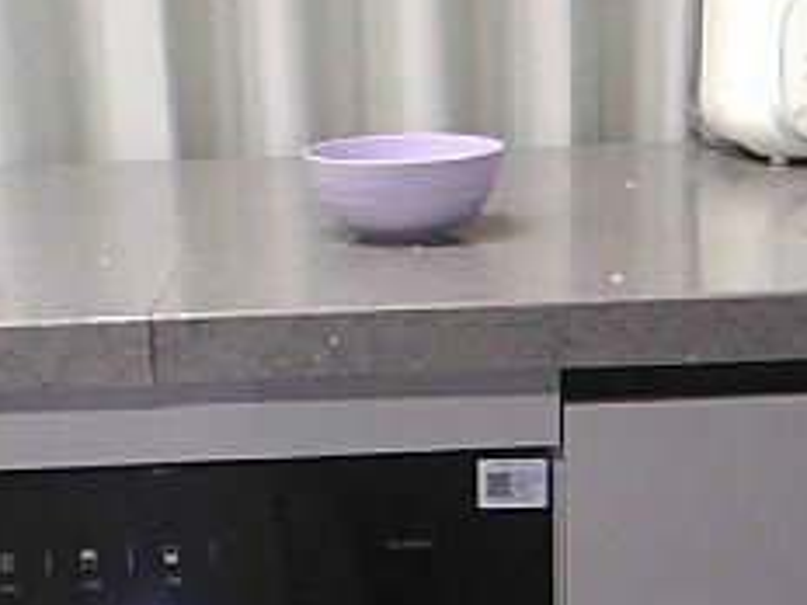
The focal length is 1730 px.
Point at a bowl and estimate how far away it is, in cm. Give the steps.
Location: (419, 186)
Endpoints: (314, 186), (492, 186)
Size in pixels = 492 - 314 = 178 px
Real size ≈ 11.4 cm
Distance = focal length * real size / size in pixels = 1730 * 11.4 / 178 = 110.8 cm
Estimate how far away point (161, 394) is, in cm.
96.8
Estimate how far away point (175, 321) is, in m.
0.95
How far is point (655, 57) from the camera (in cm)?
157.1
